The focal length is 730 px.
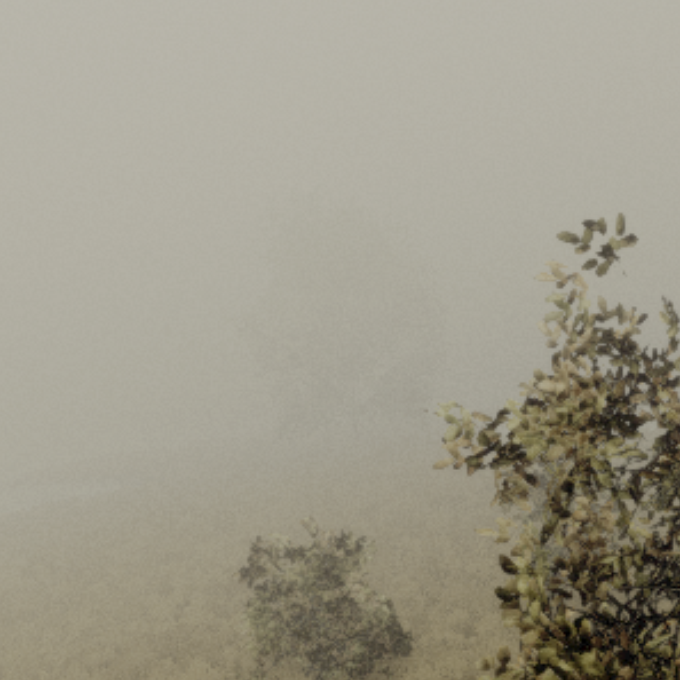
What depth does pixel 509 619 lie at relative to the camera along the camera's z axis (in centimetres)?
432

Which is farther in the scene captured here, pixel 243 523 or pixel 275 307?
pixel 275 307

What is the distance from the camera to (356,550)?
1395cm

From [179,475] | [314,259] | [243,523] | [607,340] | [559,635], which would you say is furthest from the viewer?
[314,259]

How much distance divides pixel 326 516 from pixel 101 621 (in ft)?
36.2

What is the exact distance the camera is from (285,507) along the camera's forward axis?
32085 mm

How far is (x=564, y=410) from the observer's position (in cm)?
439

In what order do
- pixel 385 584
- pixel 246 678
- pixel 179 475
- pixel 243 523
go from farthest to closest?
pixel 179 475
pixel 243 523
pixel 385 584
pixel 246 678

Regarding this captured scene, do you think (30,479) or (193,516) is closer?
(193,516)

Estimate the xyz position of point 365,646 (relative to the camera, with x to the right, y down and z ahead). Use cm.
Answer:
(61, 548, 1390)

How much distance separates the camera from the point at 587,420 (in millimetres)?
4739

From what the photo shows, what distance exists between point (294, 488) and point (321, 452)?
51.2ft

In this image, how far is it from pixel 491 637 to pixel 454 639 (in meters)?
1.25

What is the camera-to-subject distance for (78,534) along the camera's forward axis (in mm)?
31722

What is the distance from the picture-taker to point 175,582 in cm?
2206

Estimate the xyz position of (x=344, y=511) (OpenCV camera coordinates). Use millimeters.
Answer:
(490, 6758, 30377)

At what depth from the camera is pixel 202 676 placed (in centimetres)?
1493

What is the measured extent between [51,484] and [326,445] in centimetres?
1812

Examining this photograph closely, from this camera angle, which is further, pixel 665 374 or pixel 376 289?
pixel 376 289
